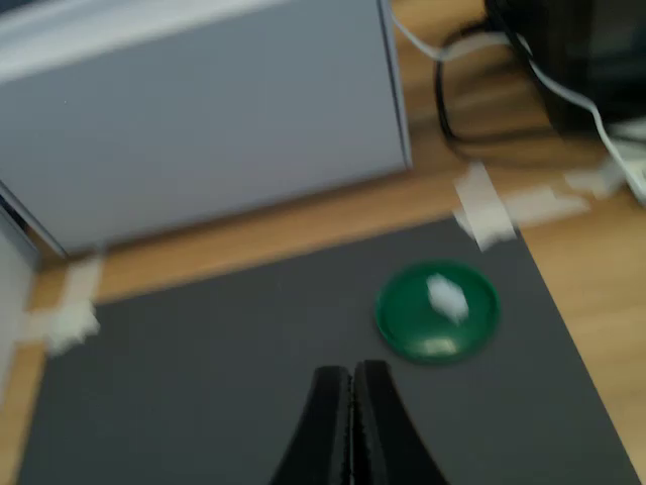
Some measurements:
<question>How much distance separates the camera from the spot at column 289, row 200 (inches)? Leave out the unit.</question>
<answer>22.8</answer>
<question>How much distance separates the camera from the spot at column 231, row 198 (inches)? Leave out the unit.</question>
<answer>22.3</answer>
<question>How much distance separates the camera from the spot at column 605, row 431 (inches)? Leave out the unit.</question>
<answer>14.7</answer>
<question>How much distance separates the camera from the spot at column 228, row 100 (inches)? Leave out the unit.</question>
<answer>19.1</answer>
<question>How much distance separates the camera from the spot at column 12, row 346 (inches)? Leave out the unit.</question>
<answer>21.0</answer>
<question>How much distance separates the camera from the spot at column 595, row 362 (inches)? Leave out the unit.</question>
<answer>16.0</answer>
